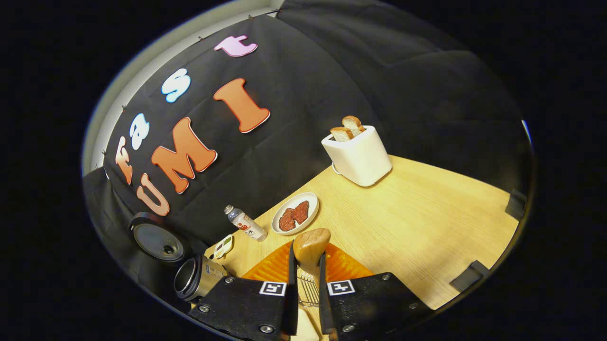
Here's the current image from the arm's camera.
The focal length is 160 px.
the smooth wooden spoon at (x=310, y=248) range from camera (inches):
4.1
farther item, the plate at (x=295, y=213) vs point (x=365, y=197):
plate at (x=295, y=213)
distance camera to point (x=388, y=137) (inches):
27.8
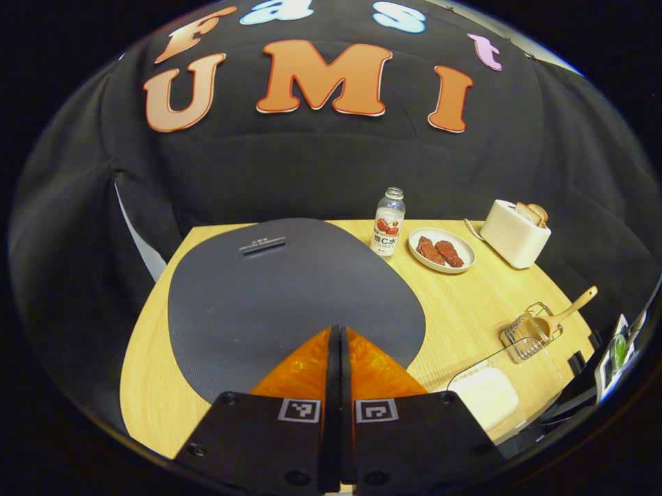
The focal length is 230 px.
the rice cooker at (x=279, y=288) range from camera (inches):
6.6
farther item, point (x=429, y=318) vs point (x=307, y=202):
point (x=307, y=202)
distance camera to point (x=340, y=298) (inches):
6.5
